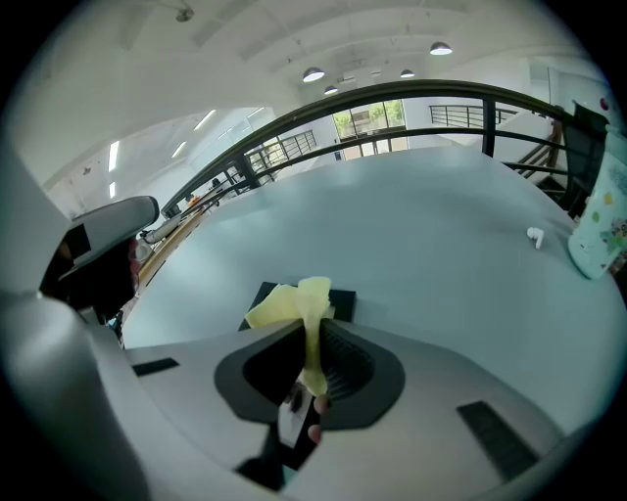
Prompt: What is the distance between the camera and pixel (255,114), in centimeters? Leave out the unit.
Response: 398.5

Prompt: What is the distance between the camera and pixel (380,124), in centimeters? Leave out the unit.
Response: 420.0

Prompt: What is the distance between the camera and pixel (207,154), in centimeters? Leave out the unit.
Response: 448.3

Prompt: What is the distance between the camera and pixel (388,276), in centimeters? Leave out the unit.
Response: 13.9

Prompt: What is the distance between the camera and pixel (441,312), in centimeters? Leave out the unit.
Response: 9.4

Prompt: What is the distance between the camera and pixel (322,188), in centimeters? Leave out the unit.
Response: 36.9

